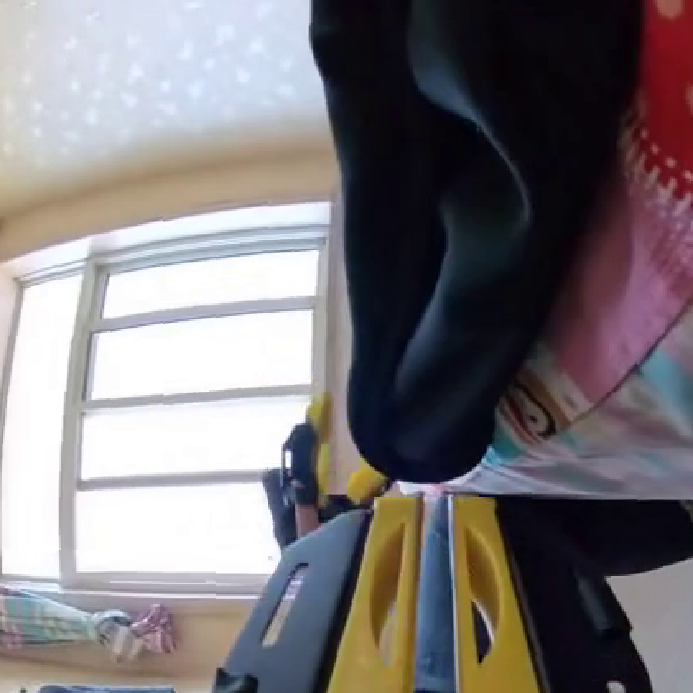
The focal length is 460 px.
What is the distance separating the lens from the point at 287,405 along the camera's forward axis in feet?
7.959

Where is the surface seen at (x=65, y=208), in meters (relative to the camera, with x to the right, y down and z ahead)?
(-1.709, -0.958, 2.645)

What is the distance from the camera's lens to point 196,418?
95.82 inches

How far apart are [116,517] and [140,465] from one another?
0.318m

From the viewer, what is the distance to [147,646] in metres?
1.694

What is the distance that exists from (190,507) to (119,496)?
0.434 meters

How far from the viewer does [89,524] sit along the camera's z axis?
7.411 feet

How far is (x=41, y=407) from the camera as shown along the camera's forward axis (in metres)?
2.533

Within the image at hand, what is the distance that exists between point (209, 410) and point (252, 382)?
10.70 inches

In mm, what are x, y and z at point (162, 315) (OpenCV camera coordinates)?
(-1052, -225, 2646)

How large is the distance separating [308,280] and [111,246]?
3.989 ft

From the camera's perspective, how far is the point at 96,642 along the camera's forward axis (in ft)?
5.566

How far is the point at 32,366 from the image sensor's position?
8.635ft

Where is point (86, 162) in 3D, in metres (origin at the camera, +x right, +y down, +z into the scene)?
(-1.443, -1.121, 2.414)

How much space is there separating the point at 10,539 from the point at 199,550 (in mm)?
1314

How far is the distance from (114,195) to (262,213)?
37.96 inches

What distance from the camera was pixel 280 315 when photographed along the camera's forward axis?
8.583 ft

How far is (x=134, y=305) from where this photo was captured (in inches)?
106.48
